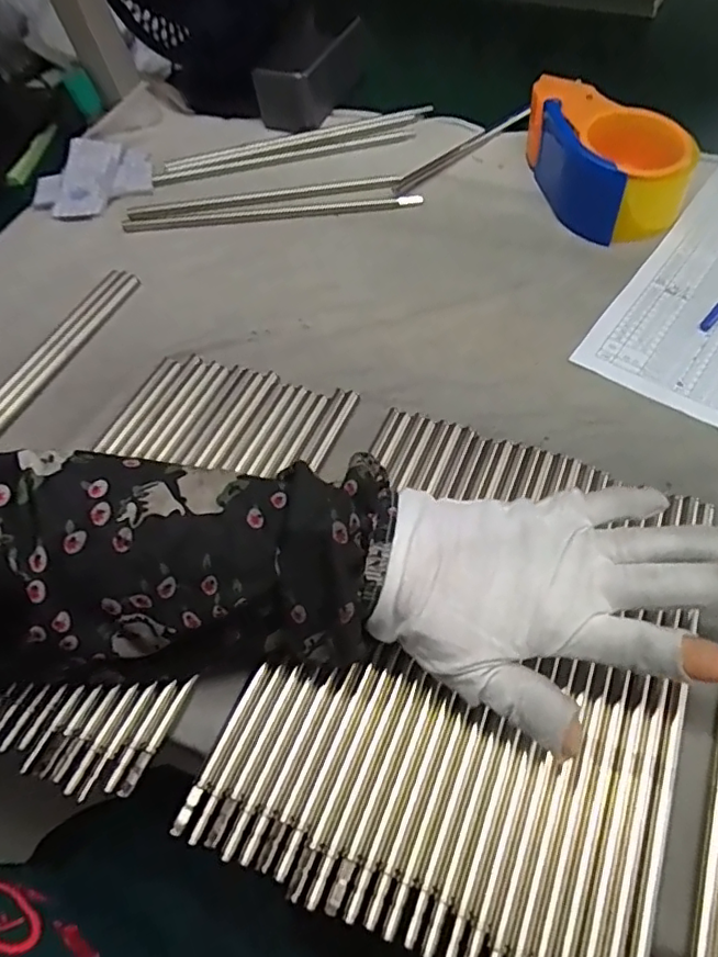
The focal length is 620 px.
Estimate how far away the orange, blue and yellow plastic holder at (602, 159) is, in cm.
46.6
